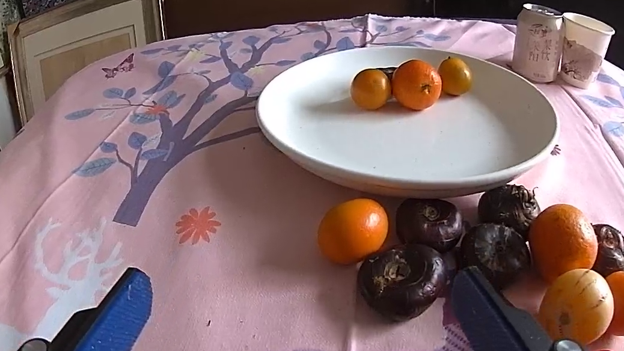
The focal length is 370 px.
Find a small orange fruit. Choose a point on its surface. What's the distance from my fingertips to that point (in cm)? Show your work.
Where the fingertips would meet: pixel (300, 265), depth ≈ 13.1 cm
Small orange fruit: pixel (354, 228), depth ≈ 19.0 cm
Forward = object depth − fingertip depth = 19.0 − 13.1 = 5.9 cm
Right of the fingertips ≈ 2.8 cm
Down from the fingertips ≈ -0.4 cm
Total distance = √(forward² + right² + down²) = √(5.9² + 2.8² + (-0.4)²) = 6.5 cm
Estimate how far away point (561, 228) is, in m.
0.160
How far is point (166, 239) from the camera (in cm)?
23.3
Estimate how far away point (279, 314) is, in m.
0.185
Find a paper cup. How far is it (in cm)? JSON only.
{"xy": [588, 35], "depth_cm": 31.8}
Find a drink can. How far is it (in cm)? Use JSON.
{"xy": [538, 49], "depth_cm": 35.9}
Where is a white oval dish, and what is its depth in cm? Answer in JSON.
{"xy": [474, 141], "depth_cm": 28.0}
